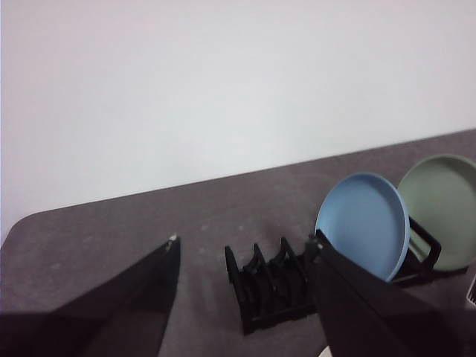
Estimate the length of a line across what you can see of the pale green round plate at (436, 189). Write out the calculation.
True span ~ 19.8 cm
Edge pixels: (436, 155), (436, 269)
Span in pixels = 269 - 155 = 114 px
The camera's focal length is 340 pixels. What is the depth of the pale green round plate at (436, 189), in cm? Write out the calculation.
Depth = focal length * true span / span in pixels = 340 * 19.8 / 114 = 59.1 cm
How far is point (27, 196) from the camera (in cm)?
82.5
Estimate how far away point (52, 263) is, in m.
0.683
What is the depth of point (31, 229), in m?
0.788
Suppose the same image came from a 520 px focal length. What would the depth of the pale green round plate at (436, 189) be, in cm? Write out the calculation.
Depth = focal length * true span / span in pixels = 520 * 19.8 / 114 = 90.3 cm
